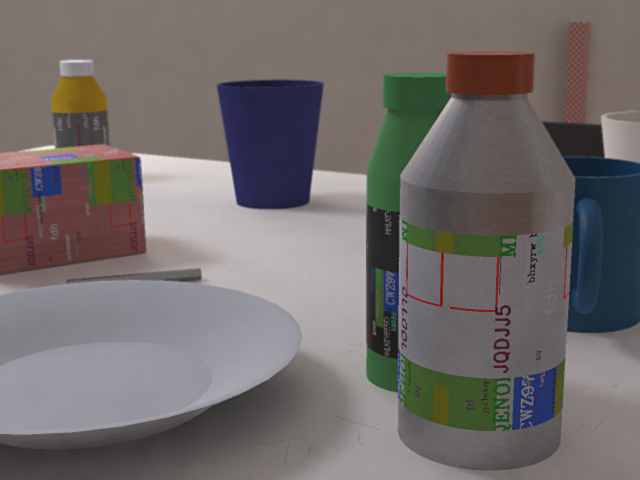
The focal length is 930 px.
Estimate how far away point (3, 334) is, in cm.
43.3
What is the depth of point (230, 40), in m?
3.220
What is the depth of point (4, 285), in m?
0.551
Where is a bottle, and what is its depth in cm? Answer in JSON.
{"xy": [79, 107], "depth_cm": 85.8}
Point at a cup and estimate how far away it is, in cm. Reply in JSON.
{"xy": [271, 140], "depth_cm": 73.3}
